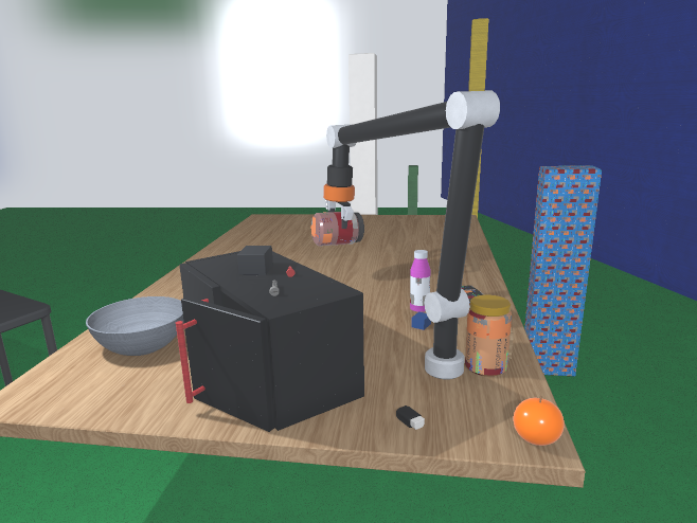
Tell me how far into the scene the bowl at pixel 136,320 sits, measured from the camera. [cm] 113.4 cm
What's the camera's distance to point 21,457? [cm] 166.1 cm
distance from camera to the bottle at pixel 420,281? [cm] 120.5 cm
